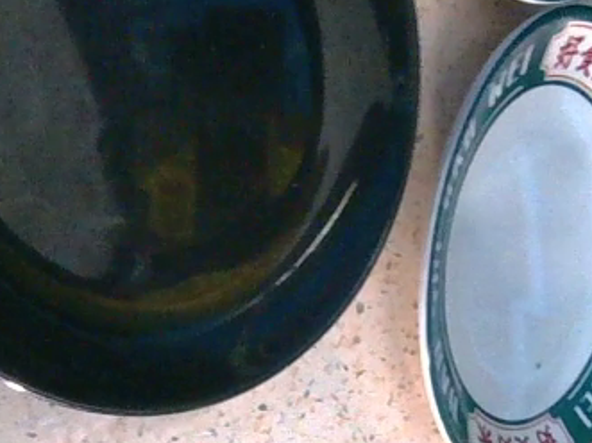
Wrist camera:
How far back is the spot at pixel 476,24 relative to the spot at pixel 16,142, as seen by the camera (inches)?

About 4.3 inches

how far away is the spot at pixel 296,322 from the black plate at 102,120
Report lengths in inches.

About 2.7 inches

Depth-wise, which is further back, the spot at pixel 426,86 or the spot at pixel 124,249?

The spot at pixel 426,86

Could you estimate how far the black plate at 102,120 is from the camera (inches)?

About 6.0 inches

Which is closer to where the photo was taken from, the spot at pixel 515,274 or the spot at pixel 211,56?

The spot at pixel 211,56

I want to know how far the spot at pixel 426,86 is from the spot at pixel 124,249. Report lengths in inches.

About 4.9 inches

